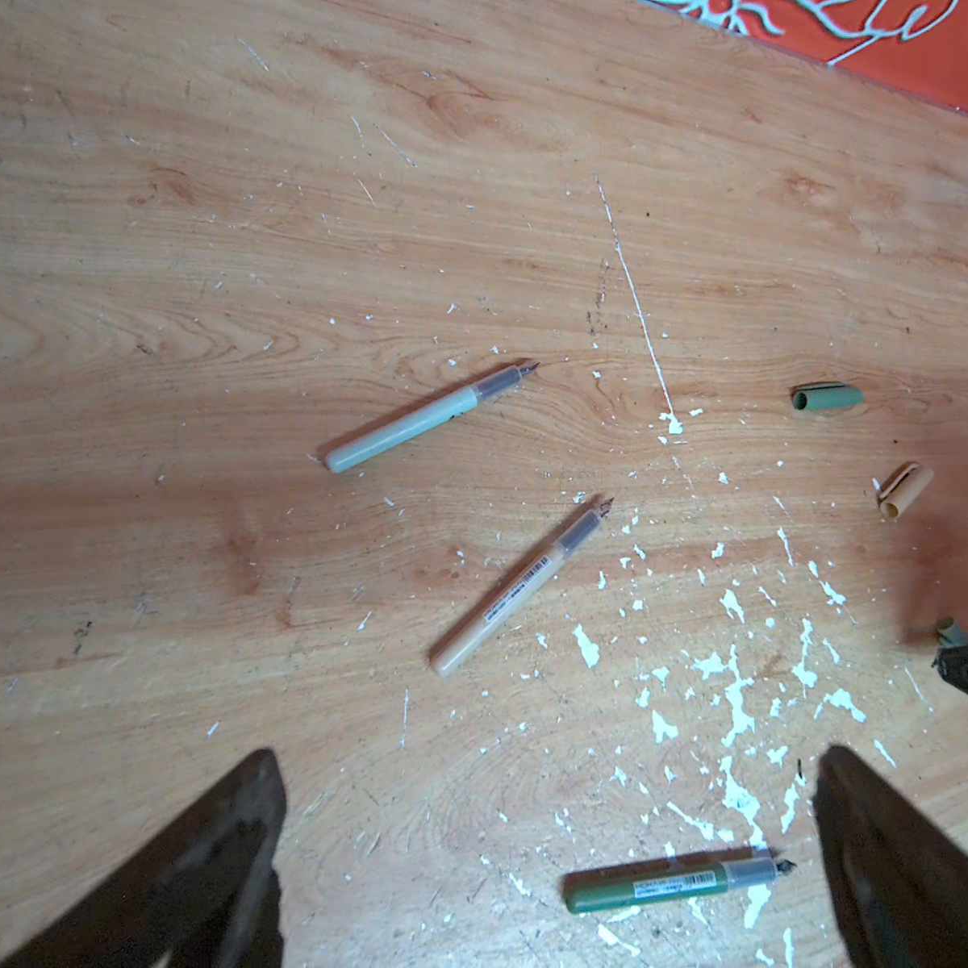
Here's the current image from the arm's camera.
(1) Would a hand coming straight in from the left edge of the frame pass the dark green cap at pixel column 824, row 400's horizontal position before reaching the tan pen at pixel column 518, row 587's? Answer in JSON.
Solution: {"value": "no"}
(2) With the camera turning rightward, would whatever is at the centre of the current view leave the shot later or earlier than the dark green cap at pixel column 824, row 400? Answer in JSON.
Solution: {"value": "earlier"}
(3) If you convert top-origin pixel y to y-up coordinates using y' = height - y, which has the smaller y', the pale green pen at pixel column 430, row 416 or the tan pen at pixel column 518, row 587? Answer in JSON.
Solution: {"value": "the tan pen"}
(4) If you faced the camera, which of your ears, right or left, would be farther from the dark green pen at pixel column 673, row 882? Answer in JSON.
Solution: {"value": "right"}
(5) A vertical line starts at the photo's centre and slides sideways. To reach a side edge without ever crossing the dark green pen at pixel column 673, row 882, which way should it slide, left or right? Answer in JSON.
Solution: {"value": "left"}
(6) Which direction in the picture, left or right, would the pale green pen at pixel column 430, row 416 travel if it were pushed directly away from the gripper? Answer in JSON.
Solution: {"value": "left"}
